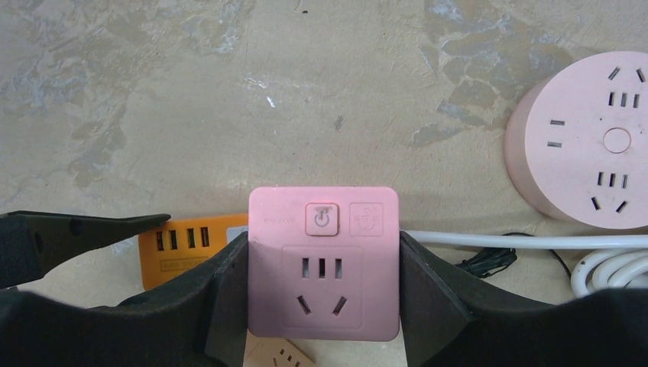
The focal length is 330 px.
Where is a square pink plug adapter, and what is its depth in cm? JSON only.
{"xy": [322, 264], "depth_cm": 12.4}
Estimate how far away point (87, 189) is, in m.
0.261
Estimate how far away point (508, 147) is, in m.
0.210
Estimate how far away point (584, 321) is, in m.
0.043
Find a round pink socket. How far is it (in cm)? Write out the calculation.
Location: (592, 142)
Edges: (575, 62), (575, 222)
Apparent span = 222 − 62 = 160 px
True span ≈ 9.1 cm
Depth = focal length × true span ÷ apparent span = 330 × 9.1 ÷ 160 = 18.8 cm
